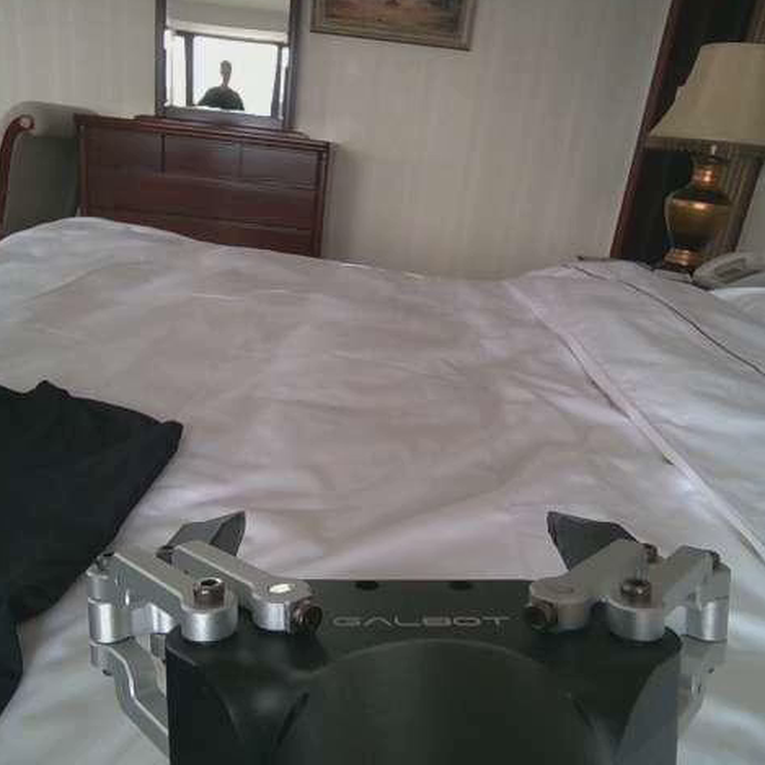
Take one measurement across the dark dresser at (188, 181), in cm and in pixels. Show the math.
True span: about 113.2 cm
Edges: (82, 170), (324, 197)
Apparent span = sqrt((324 - 82)^2 + (197 - 170)^2) = 244 px
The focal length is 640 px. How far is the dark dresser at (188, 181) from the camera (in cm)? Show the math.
Distance = focal length * true span / apparent span = 640 * 113.2 / 244 = 296.9 cm
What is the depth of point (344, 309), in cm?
109.0
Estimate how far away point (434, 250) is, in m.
3.55
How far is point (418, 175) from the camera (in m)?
3.42
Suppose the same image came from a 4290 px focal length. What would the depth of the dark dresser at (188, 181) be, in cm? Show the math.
Distance = focal length * true span / apparent span = 4290 * 113.2 / 244 = 1990.3 cm
